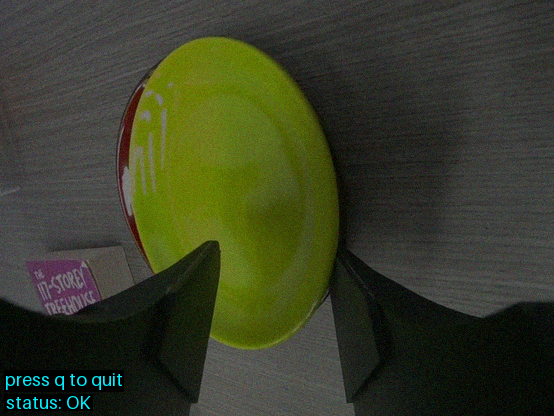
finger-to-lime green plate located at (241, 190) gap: 3 centimetres
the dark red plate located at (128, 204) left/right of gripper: Left
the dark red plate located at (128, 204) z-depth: 21 centimetres
